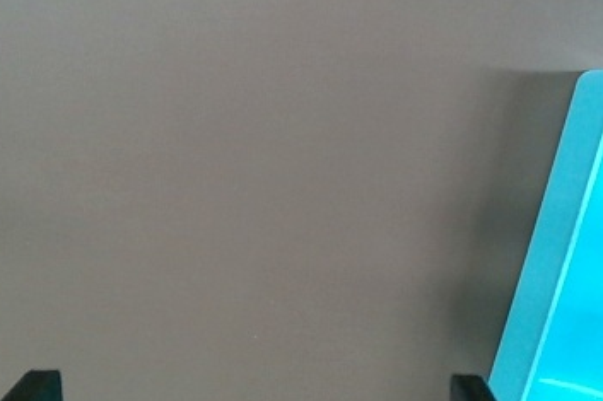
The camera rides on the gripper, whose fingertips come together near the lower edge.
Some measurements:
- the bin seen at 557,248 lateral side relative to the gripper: right
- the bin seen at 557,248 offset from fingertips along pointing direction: 302 mm
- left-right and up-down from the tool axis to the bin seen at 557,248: 193 mm right, 46 mm down
